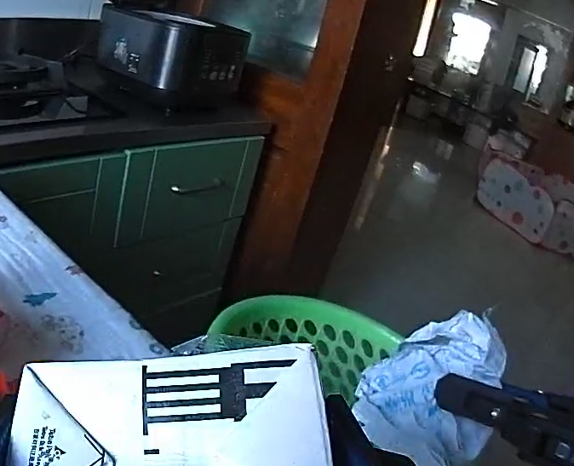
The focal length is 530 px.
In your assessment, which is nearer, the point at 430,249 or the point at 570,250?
the point at 430,249

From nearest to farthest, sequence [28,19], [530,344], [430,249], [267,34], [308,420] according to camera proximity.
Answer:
1. [308,420]
2. [28,19]
3. [267,34]
4. [530,344]
5. [430,249]

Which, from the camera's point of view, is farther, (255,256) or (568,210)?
(568,210)

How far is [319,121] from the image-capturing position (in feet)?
3.92

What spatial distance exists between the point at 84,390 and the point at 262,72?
1237 millimetres

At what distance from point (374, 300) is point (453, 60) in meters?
4.22

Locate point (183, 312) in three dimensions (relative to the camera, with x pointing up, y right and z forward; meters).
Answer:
(-0.203, -0.263, 1.321)

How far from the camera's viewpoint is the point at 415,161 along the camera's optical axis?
4573mm

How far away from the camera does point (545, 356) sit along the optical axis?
2269 mm

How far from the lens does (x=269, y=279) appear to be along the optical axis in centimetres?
137.3

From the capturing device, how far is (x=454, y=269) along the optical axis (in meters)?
2.78

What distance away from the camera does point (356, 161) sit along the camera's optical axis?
137.6 cm

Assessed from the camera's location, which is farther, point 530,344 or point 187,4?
point 530,344

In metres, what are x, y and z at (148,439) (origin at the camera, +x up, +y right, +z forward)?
(-0.039, -0.025, 0.090)

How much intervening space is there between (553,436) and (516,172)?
3.98 meters

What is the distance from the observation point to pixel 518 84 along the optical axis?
4937 mm

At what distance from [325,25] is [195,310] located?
0.79m

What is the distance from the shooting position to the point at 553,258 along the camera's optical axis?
141.18 inches

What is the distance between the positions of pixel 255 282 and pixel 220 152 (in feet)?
1.35

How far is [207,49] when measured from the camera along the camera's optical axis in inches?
40.20

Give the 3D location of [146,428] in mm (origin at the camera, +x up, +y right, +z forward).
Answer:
(-37, -25, 91)

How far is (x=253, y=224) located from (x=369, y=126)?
0.40 metres

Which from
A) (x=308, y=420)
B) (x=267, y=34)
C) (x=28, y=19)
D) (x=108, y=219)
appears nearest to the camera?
(x=308, y=420)
